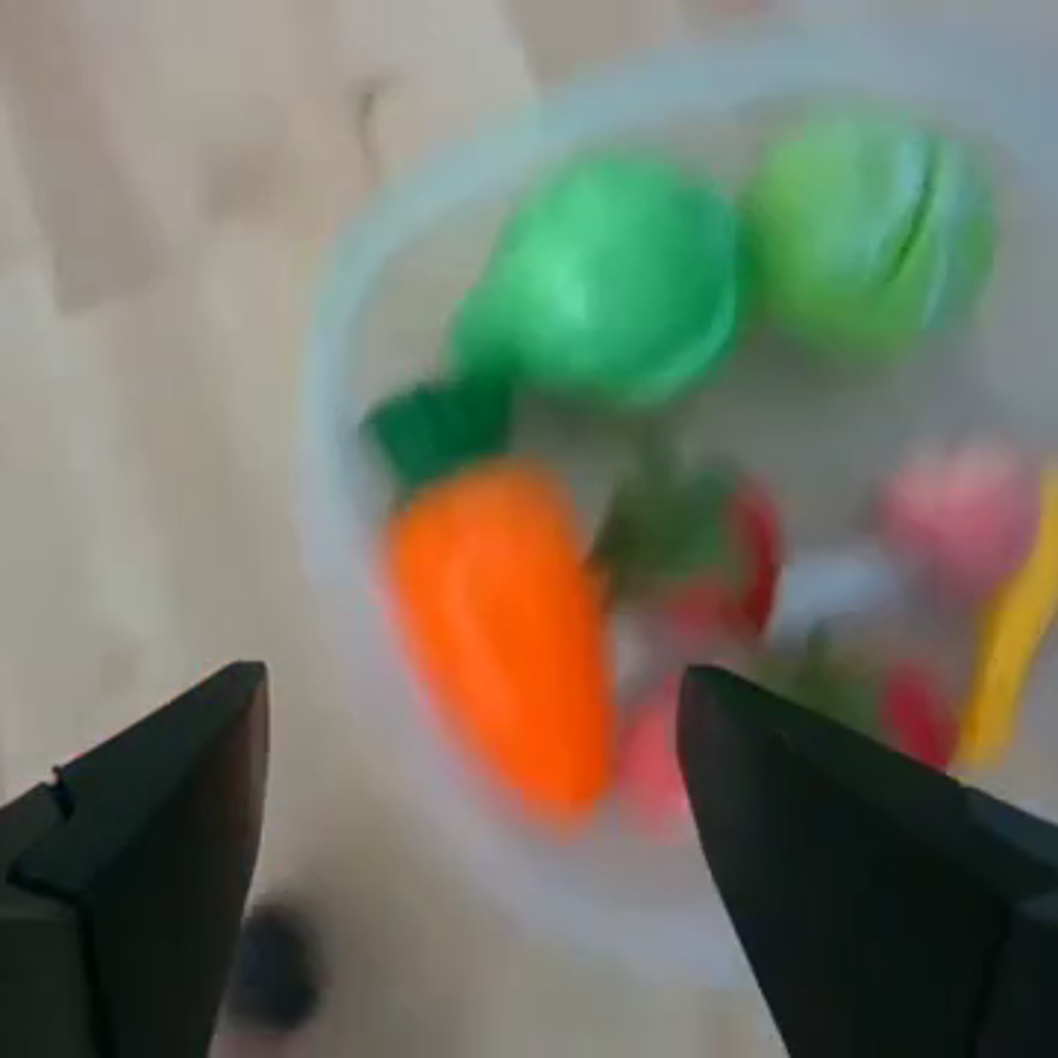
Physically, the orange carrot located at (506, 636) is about 0.09 m in length.
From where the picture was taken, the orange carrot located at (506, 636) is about 0.18 m away.
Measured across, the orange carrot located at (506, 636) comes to 0.04 m.
